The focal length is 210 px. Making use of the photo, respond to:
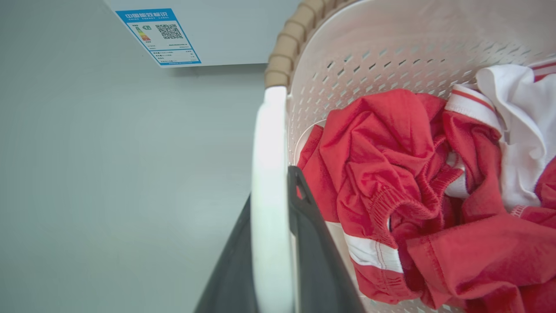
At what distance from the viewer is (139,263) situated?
0.902 ft

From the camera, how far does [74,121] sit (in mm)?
293

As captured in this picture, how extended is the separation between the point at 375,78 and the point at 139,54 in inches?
12.56

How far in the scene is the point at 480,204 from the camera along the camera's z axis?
0.17 m

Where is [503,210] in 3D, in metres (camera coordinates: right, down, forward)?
(0.180, 0.035, 0.159)

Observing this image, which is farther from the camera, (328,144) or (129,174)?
(129,174)

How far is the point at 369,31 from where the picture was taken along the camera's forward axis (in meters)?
0.14

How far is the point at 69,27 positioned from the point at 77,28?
14 mm

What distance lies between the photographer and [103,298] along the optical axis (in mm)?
277

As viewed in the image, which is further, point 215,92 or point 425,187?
point 215,92

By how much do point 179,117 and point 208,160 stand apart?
0.07 metres

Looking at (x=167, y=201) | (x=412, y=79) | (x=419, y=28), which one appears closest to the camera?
(x=419, y=28)

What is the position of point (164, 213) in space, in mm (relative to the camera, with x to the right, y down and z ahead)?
(-158, 65, 289)

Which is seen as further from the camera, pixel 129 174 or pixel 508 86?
pixel 129 174

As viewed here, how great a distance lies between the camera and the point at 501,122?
0.552 ft

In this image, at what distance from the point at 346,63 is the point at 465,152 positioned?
0.429ft

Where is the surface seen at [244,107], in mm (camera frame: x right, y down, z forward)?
(-46, -82, 292)

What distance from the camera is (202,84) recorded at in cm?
29.8

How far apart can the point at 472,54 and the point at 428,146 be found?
0.09 metres

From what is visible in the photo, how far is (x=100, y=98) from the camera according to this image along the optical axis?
0.29 meters

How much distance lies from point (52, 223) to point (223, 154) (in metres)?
0.27

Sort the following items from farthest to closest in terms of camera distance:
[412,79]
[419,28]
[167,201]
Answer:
[167,201] > [412,79] > [419,28]

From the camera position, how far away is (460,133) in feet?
0.59
